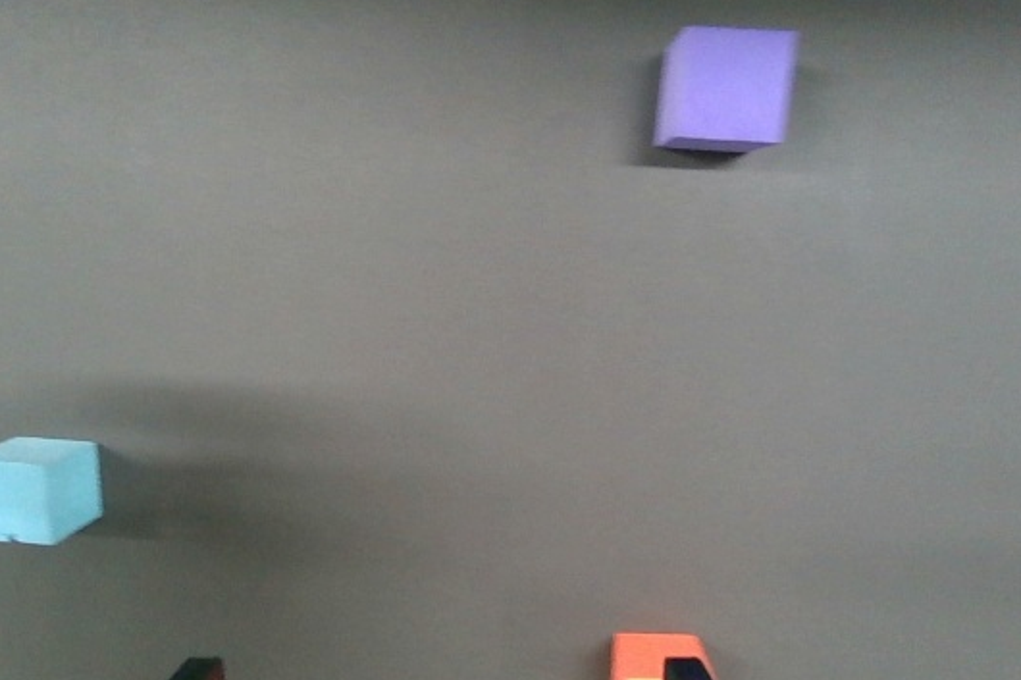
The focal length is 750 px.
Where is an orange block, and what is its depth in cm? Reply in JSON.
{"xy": [638, 653], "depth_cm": 55.2}
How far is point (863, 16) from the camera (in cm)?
46.3
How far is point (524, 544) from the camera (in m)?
0.56
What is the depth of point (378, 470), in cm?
55.4
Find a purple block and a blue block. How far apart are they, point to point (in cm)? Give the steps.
Purple block: pixel (725, 91), depth ≈ 43.1 cm
Blue block: pixel (35, 486), depth ≈ 50.6 cm
Difference in the image plane ≈ 50.5 cm
Depth difference = 50.6 - 43.1 = 7.5 cm
Straight-line distance = sqrt(difference in the image plane^2 + depth difference^2) = sqrt(50.5^2 + 7.5^2) = 51.1 cm
